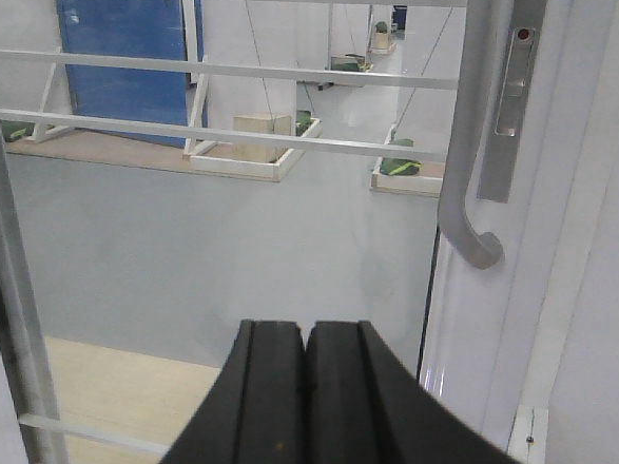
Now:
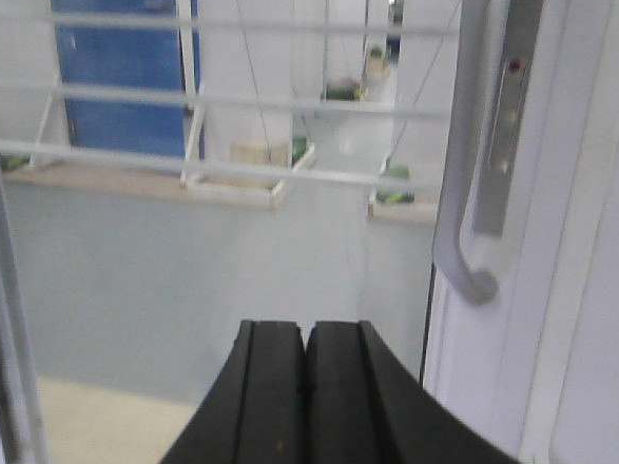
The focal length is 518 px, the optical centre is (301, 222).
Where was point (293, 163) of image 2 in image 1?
[297, 136]
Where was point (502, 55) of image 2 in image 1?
[511, 21]
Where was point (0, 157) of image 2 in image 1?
[3, 126]
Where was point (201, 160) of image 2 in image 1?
[205, 132]
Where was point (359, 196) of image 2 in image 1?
[363, 168]
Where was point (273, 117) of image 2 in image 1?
[277, 87]
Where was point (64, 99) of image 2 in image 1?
[66, 71]
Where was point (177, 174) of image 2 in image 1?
[180, 145]
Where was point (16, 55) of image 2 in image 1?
[14, 25]
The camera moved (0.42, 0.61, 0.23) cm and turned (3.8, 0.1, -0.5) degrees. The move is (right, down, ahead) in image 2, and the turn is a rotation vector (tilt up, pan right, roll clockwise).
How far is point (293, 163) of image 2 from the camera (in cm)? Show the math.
In image 1: (297, 136)
Lens distortion: small
Without the rotation = (297, 136) rotated by (-3.8, -0.1, 0.5) degrees = (297, 171)
Shift in y = 171 - 163 = 8 px, too small to triangulate
Depth ≈ 51.4 cm
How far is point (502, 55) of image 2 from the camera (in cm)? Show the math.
In image 1: (511, 21)
Lens distortion: small
Without the rotation = (511, 21) rotated by (-3.8, -0.1, 0.5) degrees = (507, 61)
Shift in y = 61 - 55 = 6 px, too small to triangulate
Depth ≈ 41.8 cm
